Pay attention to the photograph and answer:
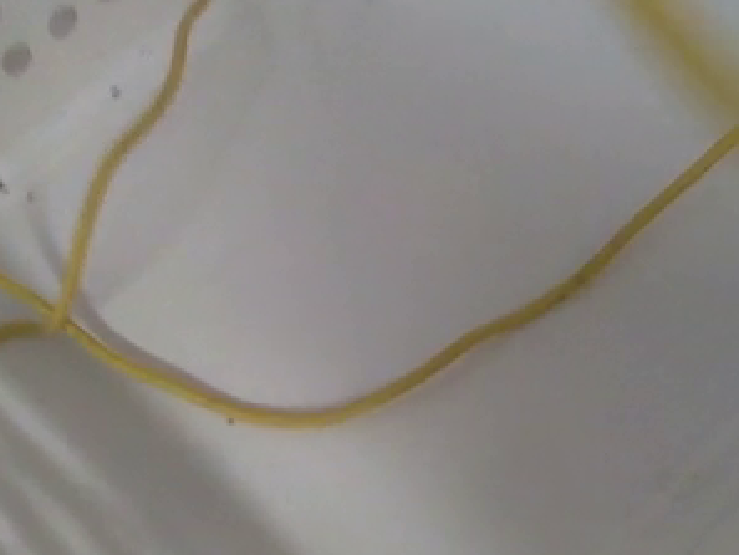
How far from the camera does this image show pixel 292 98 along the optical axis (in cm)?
25.2

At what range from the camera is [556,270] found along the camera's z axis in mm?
221

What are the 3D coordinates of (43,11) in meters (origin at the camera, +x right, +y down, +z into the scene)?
(-0.080, -0.065, 0.241)

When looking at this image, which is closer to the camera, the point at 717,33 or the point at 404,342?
the point at 404,342

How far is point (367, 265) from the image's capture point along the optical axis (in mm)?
229

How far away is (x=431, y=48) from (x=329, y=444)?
0.11m

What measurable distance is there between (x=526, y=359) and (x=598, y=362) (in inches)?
0.60

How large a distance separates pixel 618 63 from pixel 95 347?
0.468ft

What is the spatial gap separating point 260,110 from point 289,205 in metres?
0.03

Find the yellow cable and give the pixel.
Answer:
(297, 416)

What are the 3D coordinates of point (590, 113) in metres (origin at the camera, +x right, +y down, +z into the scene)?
(0.053, -0.039, 0.238)

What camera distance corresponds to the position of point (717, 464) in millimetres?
197

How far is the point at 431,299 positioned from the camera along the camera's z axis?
0.730 ft

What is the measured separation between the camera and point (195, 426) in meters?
0.22

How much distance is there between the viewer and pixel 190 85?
10.20 inches

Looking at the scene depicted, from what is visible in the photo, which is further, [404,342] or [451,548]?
[404,342]

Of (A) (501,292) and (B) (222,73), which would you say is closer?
(A) (501,292)

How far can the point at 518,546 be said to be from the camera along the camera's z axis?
196mm
